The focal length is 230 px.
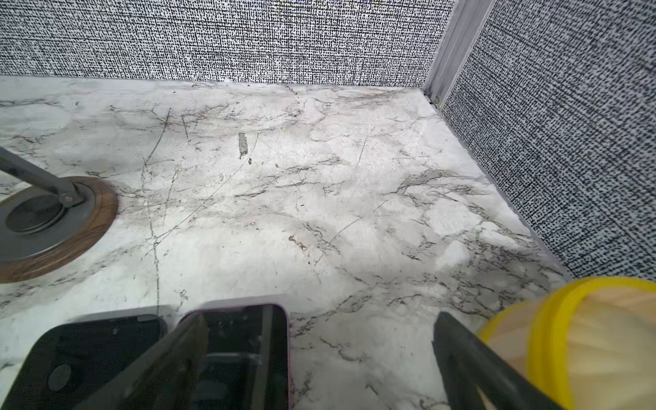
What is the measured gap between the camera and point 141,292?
16.7 centimetres

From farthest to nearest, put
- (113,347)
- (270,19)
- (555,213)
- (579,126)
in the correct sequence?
(270,19), (555,213), (579,126), (113,347)

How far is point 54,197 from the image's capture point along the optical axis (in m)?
0.187

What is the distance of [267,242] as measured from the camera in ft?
0.657

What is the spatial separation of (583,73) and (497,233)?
0.655 ft

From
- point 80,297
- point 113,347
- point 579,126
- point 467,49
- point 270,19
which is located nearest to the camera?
point 113,347

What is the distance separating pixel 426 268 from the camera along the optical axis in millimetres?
196

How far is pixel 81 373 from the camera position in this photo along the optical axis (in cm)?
13.2

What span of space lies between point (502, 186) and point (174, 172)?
43.5 centimetres

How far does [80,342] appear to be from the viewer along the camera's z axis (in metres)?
0.140

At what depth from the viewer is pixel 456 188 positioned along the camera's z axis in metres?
0.261

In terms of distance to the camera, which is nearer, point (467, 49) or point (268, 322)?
point (268, 322)

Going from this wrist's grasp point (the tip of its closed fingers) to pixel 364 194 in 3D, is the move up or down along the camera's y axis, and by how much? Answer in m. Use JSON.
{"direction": "up", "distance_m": 0.055}

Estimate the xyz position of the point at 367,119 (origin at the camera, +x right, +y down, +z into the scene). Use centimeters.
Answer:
(7.2, -11.1, 34.1)

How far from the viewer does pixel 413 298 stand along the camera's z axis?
17.9cm

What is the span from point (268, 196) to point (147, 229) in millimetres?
106

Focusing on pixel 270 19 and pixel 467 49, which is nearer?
pixel 270 19

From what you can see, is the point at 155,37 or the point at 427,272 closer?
the point at 427,272

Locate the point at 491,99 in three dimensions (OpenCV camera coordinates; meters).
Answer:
(0.267, -0.143, 0.355)

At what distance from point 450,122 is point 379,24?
8.22 inches

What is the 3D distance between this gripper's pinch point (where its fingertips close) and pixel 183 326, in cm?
5.5

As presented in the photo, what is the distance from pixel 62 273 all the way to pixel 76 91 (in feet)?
0.979

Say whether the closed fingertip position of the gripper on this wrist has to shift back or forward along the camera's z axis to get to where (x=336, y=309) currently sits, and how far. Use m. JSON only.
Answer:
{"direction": "forward", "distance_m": 0.075}

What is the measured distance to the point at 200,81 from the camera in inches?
14.61

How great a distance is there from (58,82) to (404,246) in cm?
52.3

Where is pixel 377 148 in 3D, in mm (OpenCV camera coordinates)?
(76, -62, 298)

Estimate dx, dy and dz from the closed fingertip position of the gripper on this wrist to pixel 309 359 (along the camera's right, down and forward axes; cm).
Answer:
(-0.7, 4.7, 5.4)
